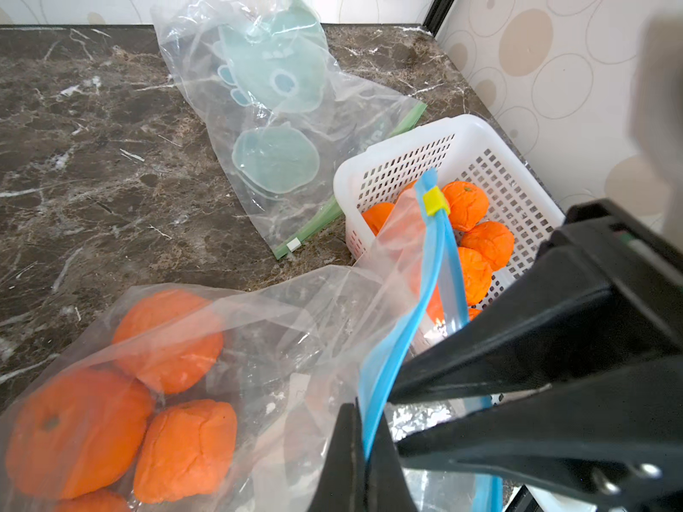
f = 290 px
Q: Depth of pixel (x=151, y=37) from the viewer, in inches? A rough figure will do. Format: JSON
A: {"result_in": 16}
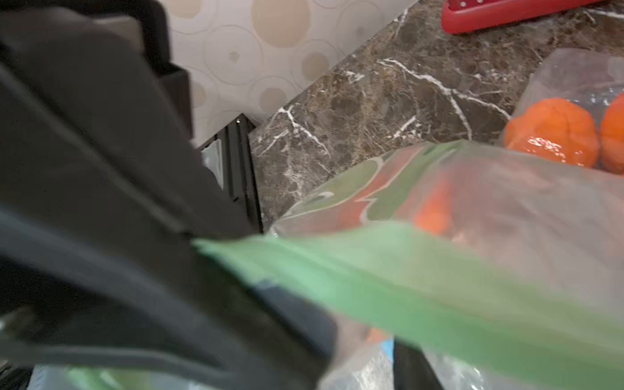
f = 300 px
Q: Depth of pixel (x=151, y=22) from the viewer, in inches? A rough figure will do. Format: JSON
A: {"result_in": 4}
